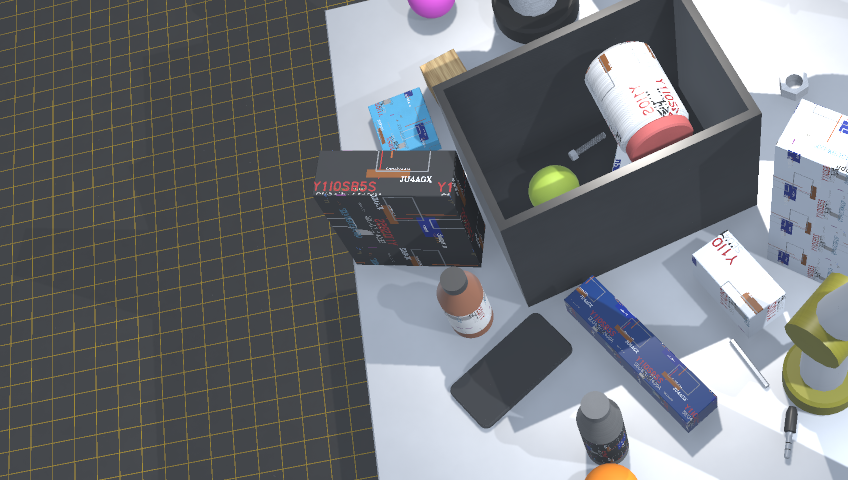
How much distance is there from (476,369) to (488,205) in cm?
24.3

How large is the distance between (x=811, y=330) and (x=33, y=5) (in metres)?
2.067

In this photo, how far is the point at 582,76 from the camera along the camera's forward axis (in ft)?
4.971

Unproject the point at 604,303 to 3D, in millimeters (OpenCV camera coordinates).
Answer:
(209, 73, 1480)

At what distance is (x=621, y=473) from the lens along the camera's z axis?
54.33 inches

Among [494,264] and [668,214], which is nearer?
[668,214]

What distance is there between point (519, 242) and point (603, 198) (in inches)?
4.00

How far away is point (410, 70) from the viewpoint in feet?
5.631

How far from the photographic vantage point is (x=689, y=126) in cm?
137.4

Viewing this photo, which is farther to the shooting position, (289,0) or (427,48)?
(289,0)

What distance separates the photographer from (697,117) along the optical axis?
159.2cm

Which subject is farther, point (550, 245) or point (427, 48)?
point (427, 48)

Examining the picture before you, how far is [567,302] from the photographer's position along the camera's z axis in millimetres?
1491

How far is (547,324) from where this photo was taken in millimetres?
1517

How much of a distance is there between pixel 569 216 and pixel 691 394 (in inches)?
9.60

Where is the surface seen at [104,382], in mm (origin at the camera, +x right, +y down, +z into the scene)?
(-591, 264, 2368)

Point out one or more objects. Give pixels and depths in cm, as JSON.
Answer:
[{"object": "box", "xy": [738, 283], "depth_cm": 143.1}, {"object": "bolt", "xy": [581, 149], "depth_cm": 160.0}]

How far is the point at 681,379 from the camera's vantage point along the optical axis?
1.424 m
